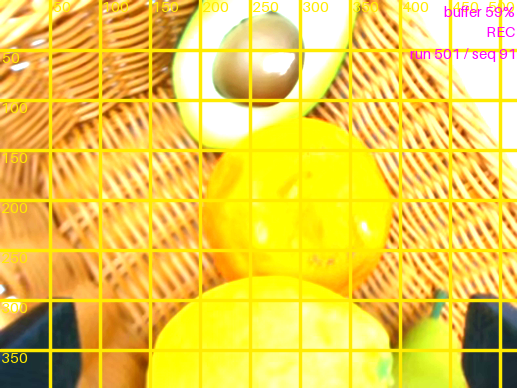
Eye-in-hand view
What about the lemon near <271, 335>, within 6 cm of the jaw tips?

yes

